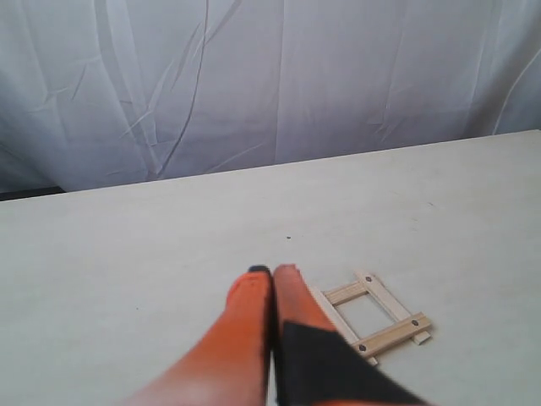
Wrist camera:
Q: The spot at pixel 394,211 is less than 50 centimeters from camera, true? Return a boolean.
A: False
Q: The spot at pixel 307,352 is less than 3 centimeters from camera, true? Return a boolean.
A: False
Q: The spot at pixel 63,91 is less than 30 centimeters from camera, true? Return a boolean.
A: False
Q: The spot at pixel 62,92 is less than 100 centimeters from camera, true? Return a boolean.
A: True
Q: The spot at pixel 519,322 is less than 40 centimeters from camera, true? Return a boolean.
A: False
